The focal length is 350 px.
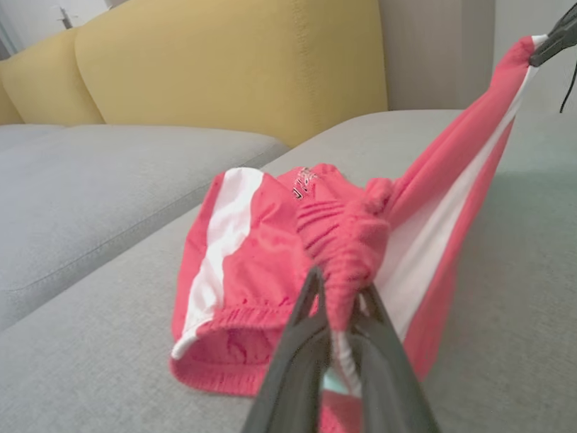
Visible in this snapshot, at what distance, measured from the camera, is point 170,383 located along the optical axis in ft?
0.658

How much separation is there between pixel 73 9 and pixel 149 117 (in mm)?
1106

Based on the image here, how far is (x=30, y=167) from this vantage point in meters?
0.855

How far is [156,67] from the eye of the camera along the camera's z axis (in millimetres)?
1029

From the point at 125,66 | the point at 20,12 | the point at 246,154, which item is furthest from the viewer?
the point at 20,12

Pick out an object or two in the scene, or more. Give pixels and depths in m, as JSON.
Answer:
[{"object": "garment", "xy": [266, 243], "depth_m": 0.264}]

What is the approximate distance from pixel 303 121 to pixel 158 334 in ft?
1.984

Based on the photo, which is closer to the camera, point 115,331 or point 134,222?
point 115,331

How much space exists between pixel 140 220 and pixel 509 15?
1003 millimetres

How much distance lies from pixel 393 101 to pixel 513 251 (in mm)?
767

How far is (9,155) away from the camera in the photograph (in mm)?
1067

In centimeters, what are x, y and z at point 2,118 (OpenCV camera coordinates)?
(-162.3, -55.4, 218.9)

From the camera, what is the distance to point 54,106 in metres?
1.704

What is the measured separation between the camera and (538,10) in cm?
80.8

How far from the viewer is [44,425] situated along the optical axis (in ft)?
0.656

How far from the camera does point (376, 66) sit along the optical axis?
0.826 meters

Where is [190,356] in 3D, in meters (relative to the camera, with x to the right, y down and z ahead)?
(-0.054, 0.079, 0.197)

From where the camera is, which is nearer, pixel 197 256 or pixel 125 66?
pixel 197 256
